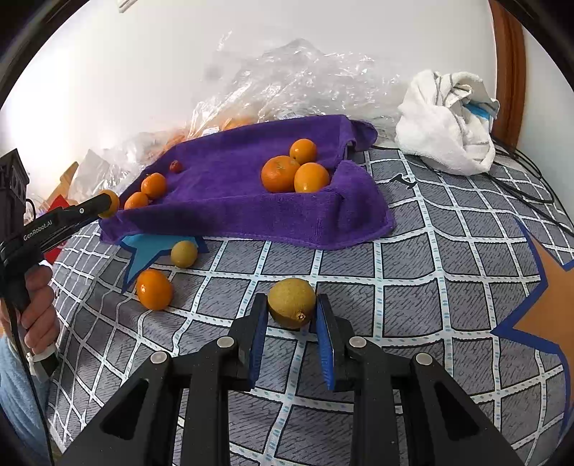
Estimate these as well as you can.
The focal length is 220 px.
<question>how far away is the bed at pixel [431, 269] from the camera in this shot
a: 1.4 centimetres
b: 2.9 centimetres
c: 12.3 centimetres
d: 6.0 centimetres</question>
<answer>c: 12.3 centimetres</answer>
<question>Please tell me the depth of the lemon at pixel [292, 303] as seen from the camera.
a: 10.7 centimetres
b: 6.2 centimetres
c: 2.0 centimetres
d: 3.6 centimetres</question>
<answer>a: 10.7 centimetres</answer>
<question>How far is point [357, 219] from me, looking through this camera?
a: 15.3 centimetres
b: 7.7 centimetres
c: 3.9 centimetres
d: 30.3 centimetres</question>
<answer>a: 15.3 centimetres</answer>
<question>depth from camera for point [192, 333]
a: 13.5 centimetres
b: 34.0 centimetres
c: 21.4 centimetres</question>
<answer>a: 13.5 centimetres</answer>
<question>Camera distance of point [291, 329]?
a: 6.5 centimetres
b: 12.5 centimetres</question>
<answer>b: 12.5 centimetres</answer>
